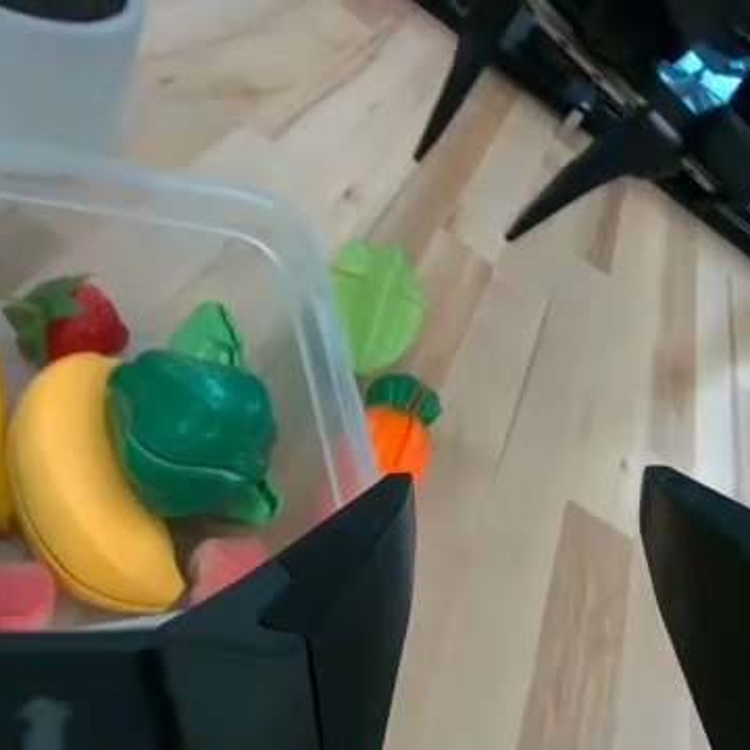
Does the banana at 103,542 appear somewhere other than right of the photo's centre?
yes
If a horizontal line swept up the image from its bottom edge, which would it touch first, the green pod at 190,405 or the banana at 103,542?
the banana
